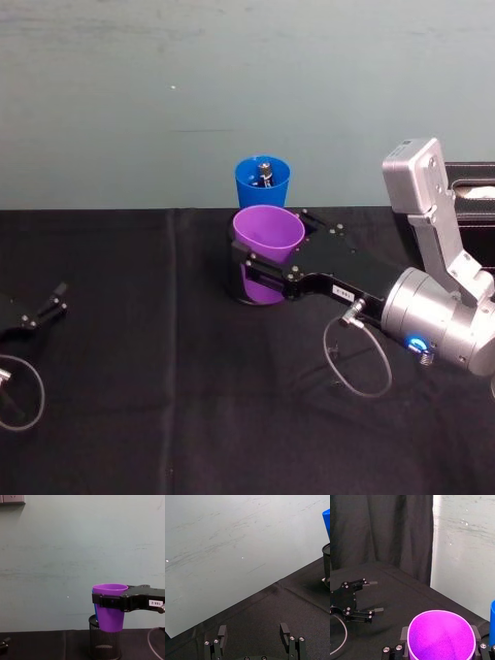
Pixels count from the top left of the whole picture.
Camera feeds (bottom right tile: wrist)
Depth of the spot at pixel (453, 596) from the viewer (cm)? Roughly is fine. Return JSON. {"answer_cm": 101}
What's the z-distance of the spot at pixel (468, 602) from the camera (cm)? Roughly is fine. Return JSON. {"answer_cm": 93}
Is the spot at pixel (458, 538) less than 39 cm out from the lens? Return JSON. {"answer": false}
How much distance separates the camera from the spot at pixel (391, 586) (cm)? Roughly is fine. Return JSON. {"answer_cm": 68}
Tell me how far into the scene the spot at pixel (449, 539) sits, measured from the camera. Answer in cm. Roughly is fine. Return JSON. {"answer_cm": 91}
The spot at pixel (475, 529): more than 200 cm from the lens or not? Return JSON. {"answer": false}
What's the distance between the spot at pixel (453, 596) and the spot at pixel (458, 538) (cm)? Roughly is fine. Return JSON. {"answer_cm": 33}
